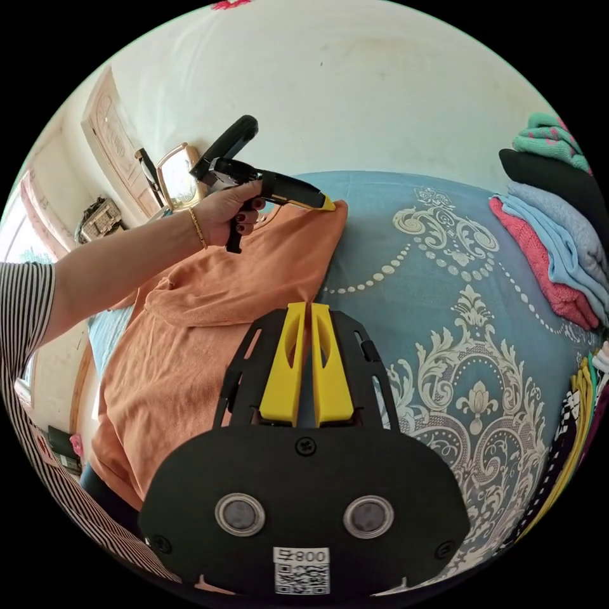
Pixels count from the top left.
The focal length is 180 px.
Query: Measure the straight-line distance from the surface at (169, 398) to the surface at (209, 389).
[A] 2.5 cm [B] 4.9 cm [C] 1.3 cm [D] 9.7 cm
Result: [D]
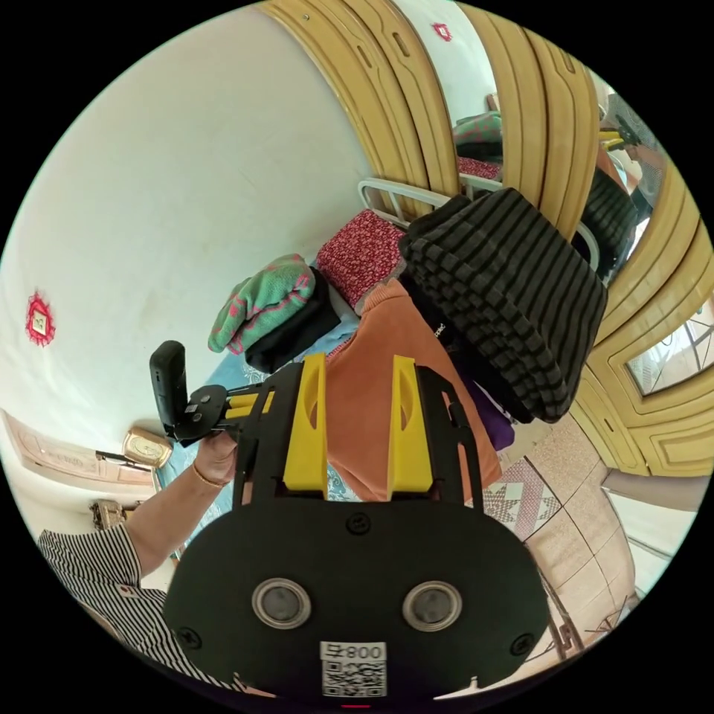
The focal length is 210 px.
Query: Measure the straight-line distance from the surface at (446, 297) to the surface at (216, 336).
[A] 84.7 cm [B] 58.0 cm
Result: [B]
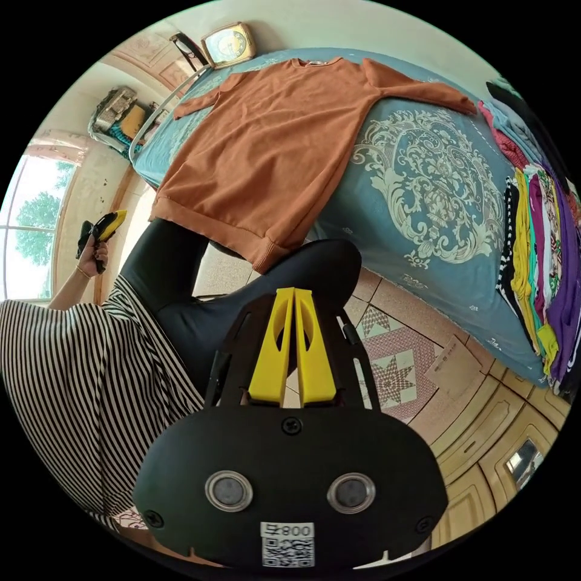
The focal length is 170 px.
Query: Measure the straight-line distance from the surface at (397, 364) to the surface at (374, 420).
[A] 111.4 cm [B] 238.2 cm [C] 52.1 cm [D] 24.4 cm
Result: [A]
